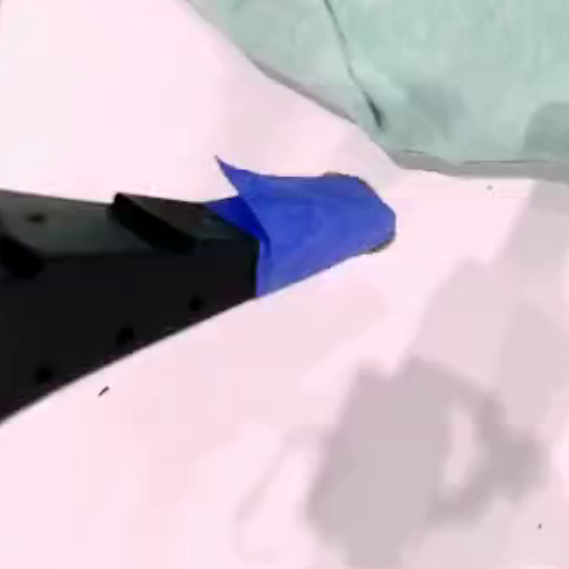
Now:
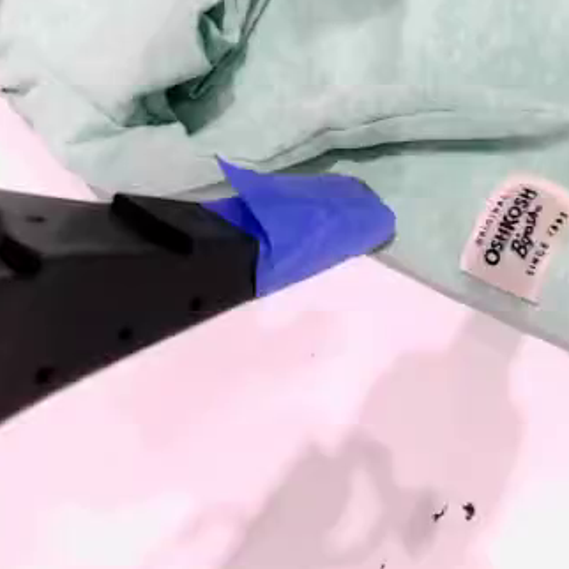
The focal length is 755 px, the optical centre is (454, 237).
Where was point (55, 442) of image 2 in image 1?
[218, 369]
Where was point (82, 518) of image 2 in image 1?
[260, 447]
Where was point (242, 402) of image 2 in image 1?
[427, 297]
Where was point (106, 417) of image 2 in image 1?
[271, 336]
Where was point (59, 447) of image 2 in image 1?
[223, 374]
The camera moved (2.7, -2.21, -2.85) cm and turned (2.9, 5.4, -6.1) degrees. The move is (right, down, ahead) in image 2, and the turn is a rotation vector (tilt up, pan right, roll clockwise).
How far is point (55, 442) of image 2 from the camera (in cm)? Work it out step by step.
In image 1: (218, 369)
Lens distortion: too large to triangulate
Estimated depth ≈ 19.7 cm
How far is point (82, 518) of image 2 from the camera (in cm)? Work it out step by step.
In image 1: (260, 447)
Lens distortion: too large to triangulate
Estimated depth ≈ 19.0 cm
